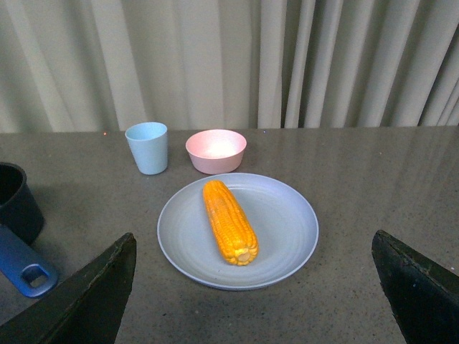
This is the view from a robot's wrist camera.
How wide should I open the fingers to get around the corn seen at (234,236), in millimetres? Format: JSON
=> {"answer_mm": 48}
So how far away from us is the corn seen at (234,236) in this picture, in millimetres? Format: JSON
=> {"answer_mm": 351}
